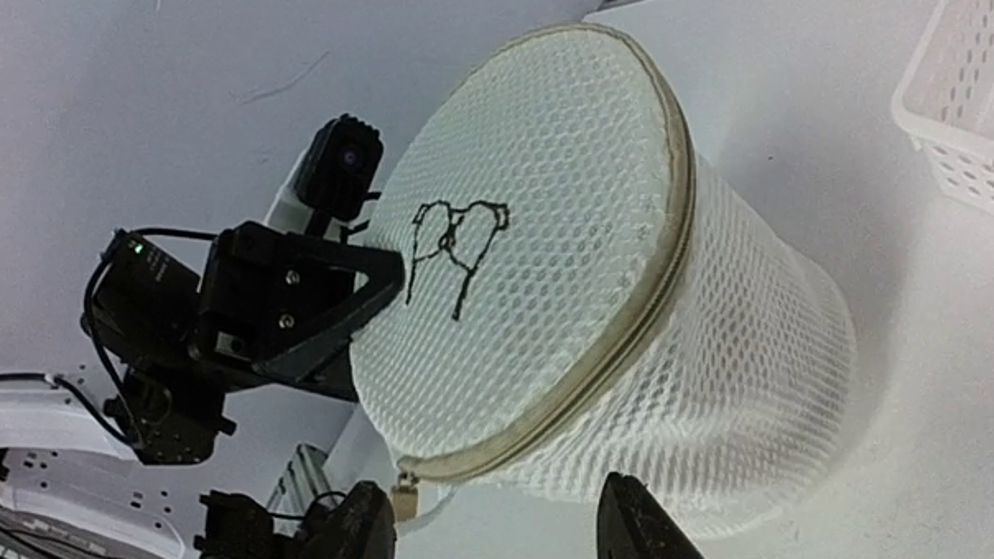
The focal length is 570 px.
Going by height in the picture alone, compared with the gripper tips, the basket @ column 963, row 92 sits higher.
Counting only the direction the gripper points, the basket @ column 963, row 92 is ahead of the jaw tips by 19 cm.
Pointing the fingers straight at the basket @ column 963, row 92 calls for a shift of 27 cm to the right and 5 cm up.
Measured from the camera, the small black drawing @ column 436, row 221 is 21 cm away.
